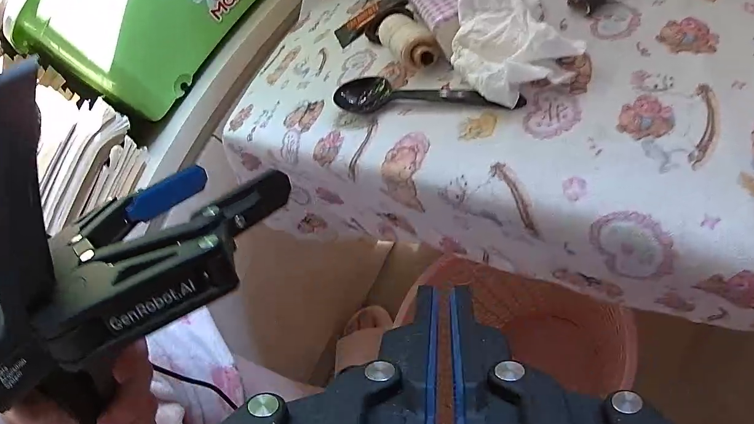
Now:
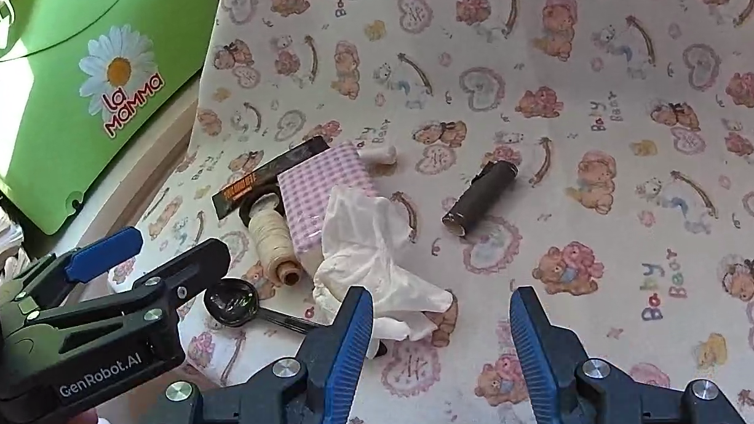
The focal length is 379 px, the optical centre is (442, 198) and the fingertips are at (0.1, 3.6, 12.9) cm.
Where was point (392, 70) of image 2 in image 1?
out of view
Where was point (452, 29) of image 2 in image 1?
out of view
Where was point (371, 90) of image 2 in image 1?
out of view
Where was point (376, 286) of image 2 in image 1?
[515, 39]
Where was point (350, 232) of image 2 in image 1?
out of view
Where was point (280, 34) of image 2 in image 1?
out of view
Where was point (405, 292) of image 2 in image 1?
[543, 35]
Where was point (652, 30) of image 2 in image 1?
out of view
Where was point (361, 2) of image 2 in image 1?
out of view
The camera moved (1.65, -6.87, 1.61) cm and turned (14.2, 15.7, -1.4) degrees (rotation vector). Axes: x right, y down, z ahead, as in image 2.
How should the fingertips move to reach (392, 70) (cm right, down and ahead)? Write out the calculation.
Match in image 1: out of view, so can't triangulate
Estimated depth: about 27.5 cm
Right of the camera: about -3.8 cm
Down from the camera: about -9.7 cm
From the fingertips = (right, down, depth) - fingertips = (-3.8, -9.7, 27.5) - (0.1, 3.6, 12.9) = (-3.9, -13.3, 14.6) cm
Between the fingers? no
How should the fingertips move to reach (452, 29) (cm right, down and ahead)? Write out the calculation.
Match in image 1: out of view, so can't triangulate
Estimated depth: about 24.3 cm
Right of the camera: about 0.8 cm
Down from the camera: about -11.6 cm
From the fingertips = (right, down, depth) - fingertips = (0.8, -11.6, 24.3) - (0.1, 3.6, 12.9) = (0.7, -15.2, 11.4) cm
Between the fingers? no
